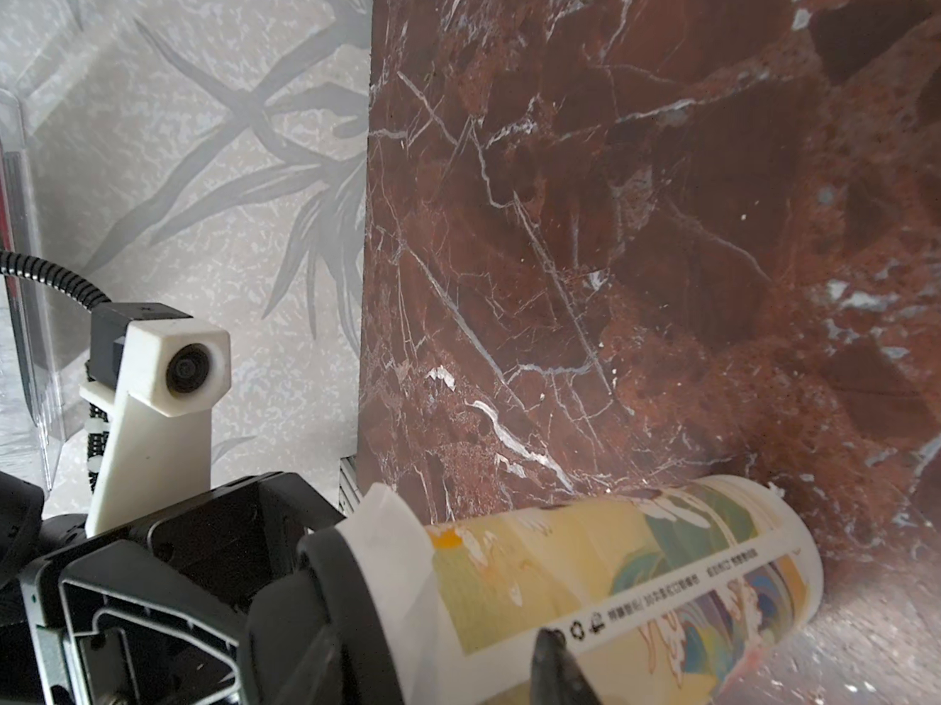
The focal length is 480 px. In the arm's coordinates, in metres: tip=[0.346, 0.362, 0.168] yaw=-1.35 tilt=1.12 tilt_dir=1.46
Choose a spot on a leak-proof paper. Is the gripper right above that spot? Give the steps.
Leak-proof paper: pixel (394, 536)
Spot straight below the gripper: (844, 497)
Error right in the picture ≈ -0.022 m
Error up in the picture ≈ 0.011 m, ignoring height (the point only appears below the landing spot because of the viewpoint)
Picture right, in the arm's axes = (cos(yaw), sin(yaw)) = (cos(-1.35), sin(-1.35)) = (0.219, -0.976)
Picture up, in the arm's axes = (-sin(yaw), cos(yaw)) = (0.976, 0.219)
Move = error right * picture right + error up * picture up = -0.022 * (0.219, -0.976) + 0.011 * (0.976, 0.219) = (0.006, 0.024) m
New position = tip + move = (0.346, 0.362) + (0.006, 0.024) = (0.352, 0.386) m
Distance to move = sqrt(0.006^2 + 0.024^2) = 0.025 m
Lined up (within 0.02 m)? 0.025 >= 0.02, so no
